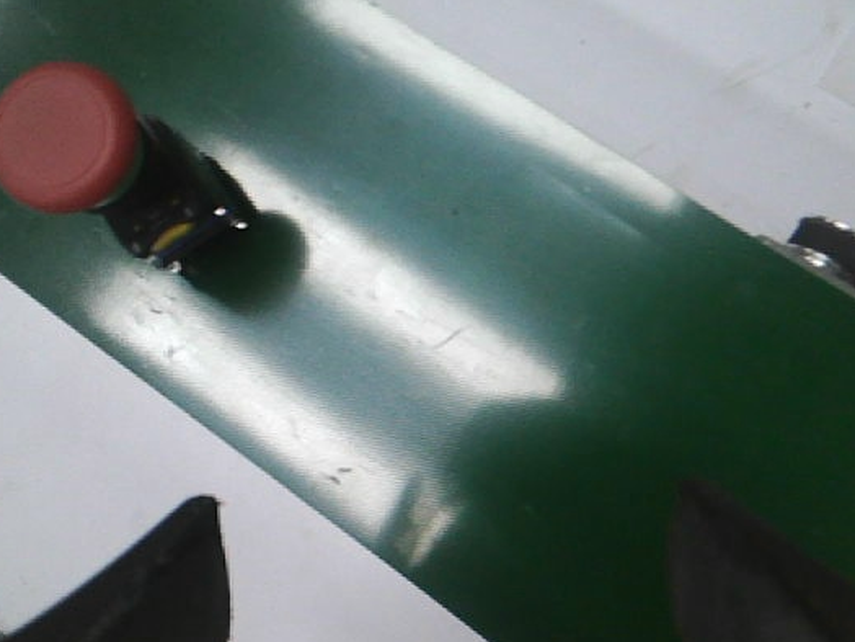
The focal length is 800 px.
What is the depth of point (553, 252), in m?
0.248
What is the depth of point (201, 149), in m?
0.264
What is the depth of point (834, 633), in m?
0.075
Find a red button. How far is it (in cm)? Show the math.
Location: (61, 129)
Edges: (62, 62), (62, 211)
Size in the image = 211 - 62 = 149 px
Actual size ≈ 3.2 cm
Depth = focal length * actual size / size in the image = 800 * 3.2 / 149 = 17.2 cm
